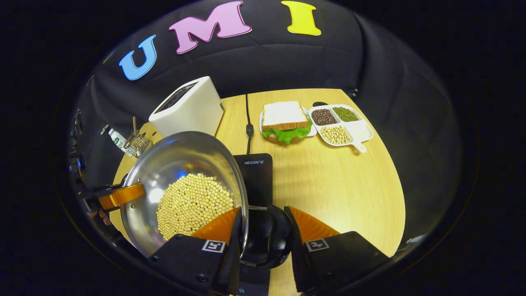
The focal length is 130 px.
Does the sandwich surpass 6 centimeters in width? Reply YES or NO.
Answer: YES
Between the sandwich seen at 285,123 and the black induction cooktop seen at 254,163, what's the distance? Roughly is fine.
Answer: roughly 12 centimeters
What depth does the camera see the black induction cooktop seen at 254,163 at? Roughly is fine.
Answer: roughly 22 centimeters
